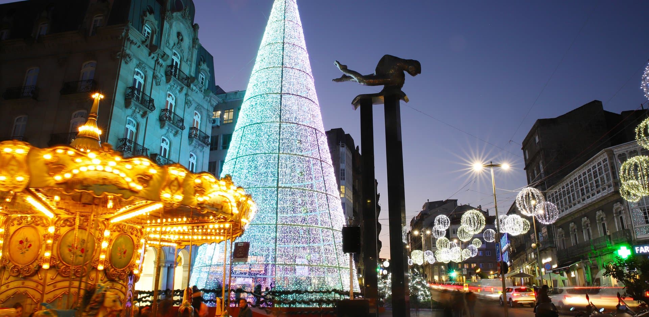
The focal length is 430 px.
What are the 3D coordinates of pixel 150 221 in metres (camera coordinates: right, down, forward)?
(-5.77, 2.11, 14.33)

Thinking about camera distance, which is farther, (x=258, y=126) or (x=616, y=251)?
(x=616, y=251)

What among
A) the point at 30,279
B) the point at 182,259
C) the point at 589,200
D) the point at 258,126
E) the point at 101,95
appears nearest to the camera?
the point at 30,279

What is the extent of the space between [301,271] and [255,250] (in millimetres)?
1992

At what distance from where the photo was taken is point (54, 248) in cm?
1070

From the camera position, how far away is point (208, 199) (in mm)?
10258

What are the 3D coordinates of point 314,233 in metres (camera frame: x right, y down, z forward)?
(-0.41, 3.07, 17.73)

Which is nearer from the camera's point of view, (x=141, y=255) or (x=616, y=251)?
(x=141, y=255)

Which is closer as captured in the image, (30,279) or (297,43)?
(30,279)

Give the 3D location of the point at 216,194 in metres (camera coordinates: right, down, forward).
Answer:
(-2.65, 0.88, 10.54)

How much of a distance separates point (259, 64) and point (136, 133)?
8704 millimetres

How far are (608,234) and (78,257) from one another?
113ft

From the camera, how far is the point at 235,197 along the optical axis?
11.5 metres

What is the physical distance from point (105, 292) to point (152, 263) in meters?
19.5

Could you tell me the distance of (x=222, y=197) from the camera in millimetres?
10797

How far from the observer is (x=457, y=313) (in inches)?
583

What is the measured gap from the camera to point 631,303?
16703mm

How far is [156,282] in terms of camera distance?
1191cm

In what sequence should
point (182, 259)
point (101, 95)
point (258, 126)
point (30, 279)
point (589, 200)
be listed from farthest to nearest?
point (589, 200) → point (182, 259) → point (258, 126) → point (101, 95) → point (30, 279)

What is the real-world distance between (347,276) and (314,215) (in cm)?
336

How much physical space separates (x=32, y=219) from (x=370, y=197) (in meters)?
10.1

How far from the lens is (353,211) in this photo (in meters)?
61.0

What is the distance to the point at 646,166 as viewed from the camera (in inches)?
693
